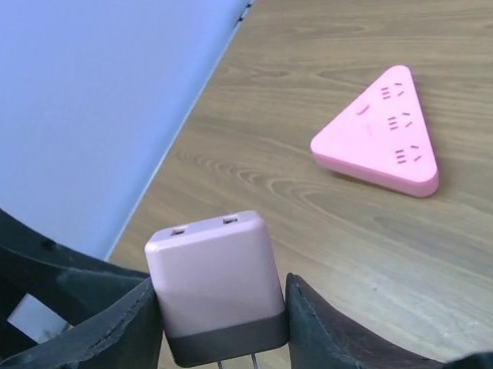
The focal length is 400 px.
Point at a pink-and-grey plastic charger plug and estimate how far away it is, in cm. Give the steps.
Pixel: (210, 267)
Edges: (161, 315), (280, 286)
Size in the image = sqrt((280 - 161)^2 + (315 - 286)^2) = 122 px
True size: about 3.9 cm
Distance = focal length * true size / size in the image = 400 * 3.9 / 122 = 12.8 cm
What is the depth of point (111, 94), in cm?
65.4
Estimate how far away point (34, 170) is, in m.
0.62
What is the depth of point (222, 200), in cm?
56.1
